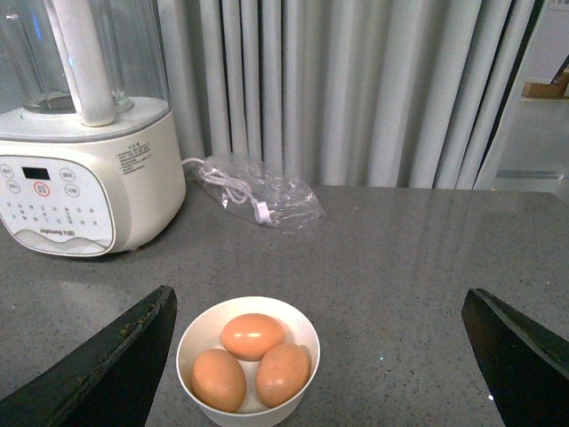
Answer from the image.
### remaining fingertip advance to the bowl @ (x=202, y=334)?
~149 millimetres

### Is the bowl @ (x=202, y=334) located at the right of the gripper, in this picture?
No

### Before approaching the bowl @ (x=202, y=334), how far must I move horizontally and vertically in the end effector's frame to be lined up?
84 millimetres to the left / 182 millimetres down

